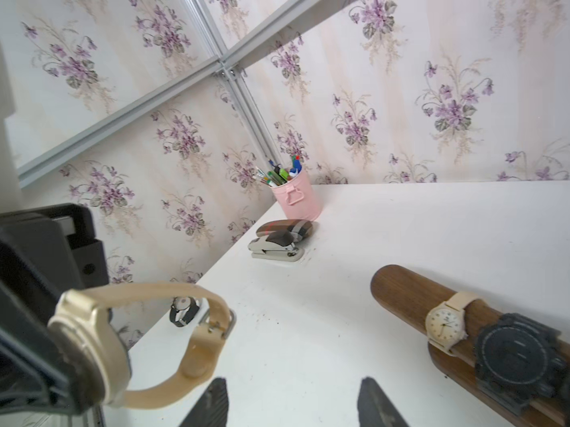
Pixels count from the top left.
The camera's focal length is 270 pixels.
Operator: Assume the black watch near (519, 361) stays where it is. Does the gripper need to move right to align with it?
[A] No [B] Yes
Robot: B
Operator: Horizontally, does moving the gripper right lead away from the cream-strapped watch near (444, 321)?
[A] Yes [B] No
Robot: B
Operator: Assess: does a 10 cm forward motion of the gripper leave the fingertips short of the black watch near (519, 361)?
[A] Yes [B] No
Robot: B
